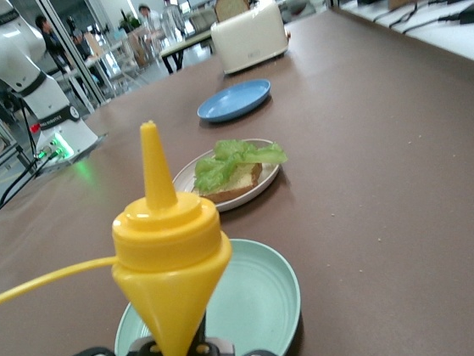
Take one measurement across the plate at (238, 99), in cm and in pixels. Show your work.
True size ≈ 19.4 cm
Opposite edges: (198, 116), (270, 87)
Apparent size = √((270 - 198)² + (116 - 87)²) = 78 px
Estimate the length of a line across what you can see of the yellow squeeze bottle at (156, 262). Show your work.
True size ≈ 3.6 cm
Opposite edges: (116, 251), (218, 280)
Apparent size = √((218 - 116)² + (280 - 251)²) = 106 px
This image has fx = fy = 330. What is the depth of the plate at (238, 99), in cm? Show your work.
Distance = focal length × true size / apparent size = 330 × 19.4 / 78 = 82.1 cm
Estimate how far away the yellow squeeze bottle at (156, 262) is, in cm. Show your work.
Distance = focal length × true size / apparent size = 330 × 3.6 / 106 = 11.2 cm
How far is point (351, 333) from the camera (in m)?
0.279
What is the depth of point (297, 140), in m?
0.589
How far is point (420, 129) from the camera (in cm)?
47.3
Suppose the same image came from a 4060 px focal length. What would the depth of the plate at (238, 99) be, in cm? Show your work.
Distance = focal length × true size / apparent size = 4060 × 19.4 / 78 = 1009.8 cm
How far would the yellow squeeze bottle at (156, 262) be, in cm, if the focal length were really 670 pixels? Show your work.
Distance = focal length × true size / apparent size = 670 × 3.6 / 106 = 22.8 cm
